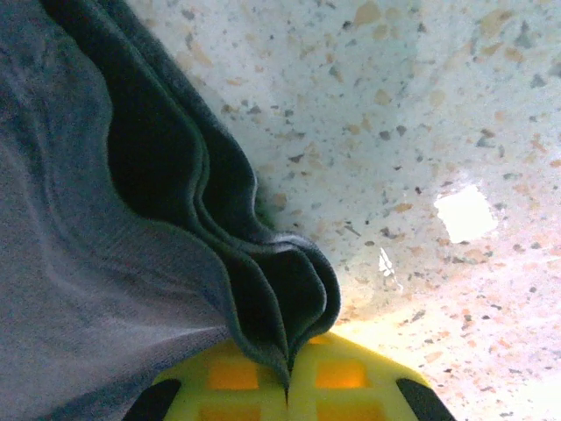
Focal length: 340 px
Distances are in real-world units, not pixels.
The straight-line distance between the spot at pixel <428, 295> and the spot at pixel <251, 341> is 0.046 m.
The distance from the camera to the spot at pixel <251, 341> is 0.073 m.
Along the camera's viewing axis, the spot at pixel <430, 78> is 0.063 m out.
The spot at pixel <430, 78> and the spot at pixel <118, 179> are 0.064 m apart.
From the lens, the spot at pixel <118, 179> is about 0.070 m away.
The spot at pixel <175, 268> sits 0.073 m from the camera.
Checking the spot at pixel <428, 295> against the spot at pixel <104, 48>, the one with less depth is the spot at pixel <104, 48>.
